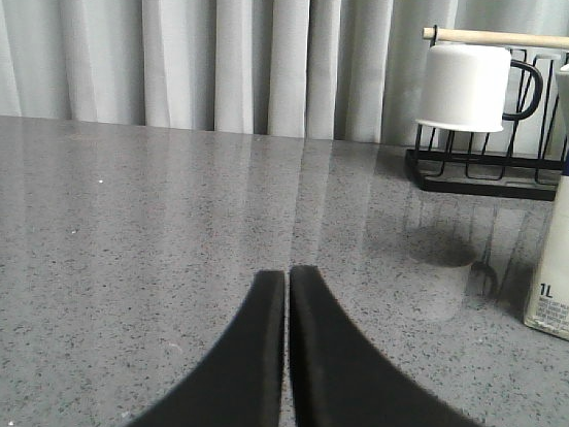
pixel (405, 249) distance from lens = 443 millimetres
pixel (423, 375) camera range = 295 millimetres
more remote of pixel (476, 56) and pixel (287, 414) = pixel (476, 56)
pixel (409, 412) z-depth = 65 millimetres
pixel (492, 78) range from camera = 516 millimetres
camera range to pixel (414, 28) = 736 millimetres
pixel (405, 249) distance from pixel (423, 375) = 162 millimetres
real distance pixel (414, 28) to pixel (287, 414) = 630 millimetres
